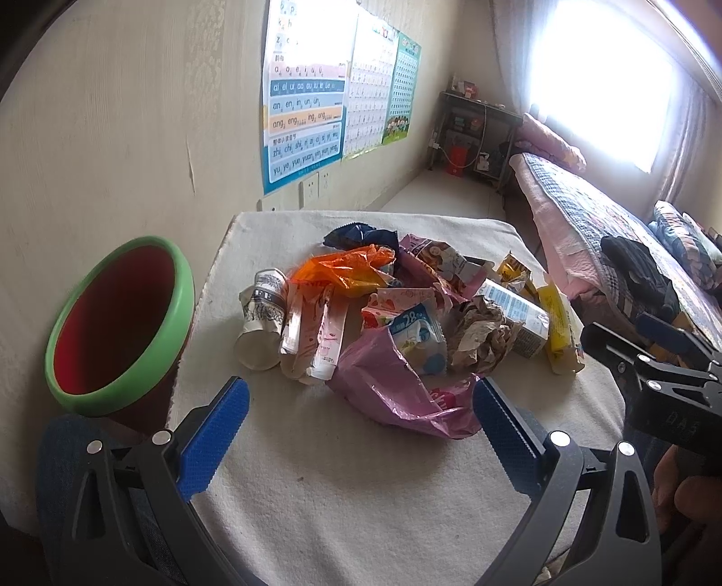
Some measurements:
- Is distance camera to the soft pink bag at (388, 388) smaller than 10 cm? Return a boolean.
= False
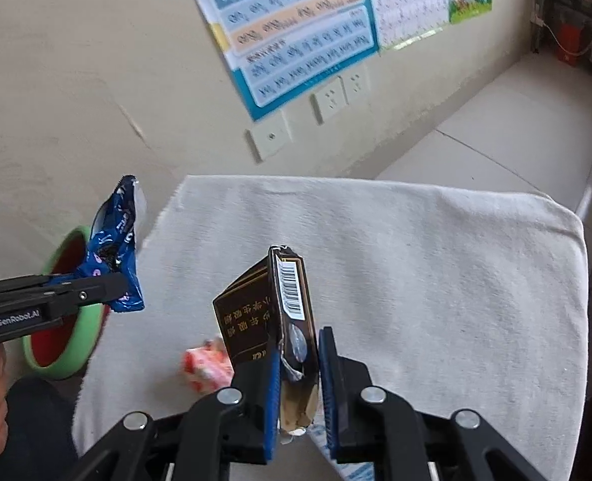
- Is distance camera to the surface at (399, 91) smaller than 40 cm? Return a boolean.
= False
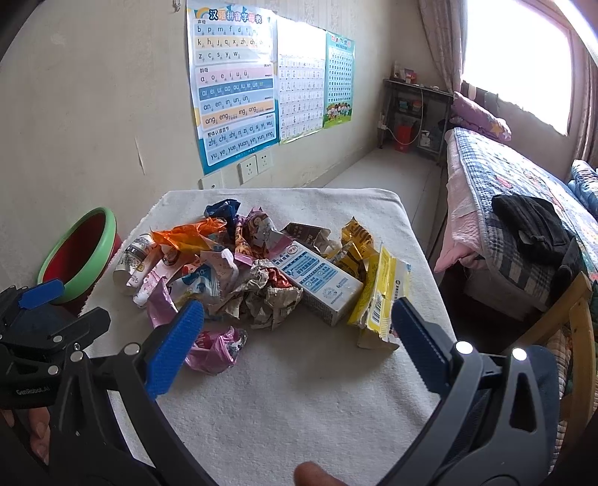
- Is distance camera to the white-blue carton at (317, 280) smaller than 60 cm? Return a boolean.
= True
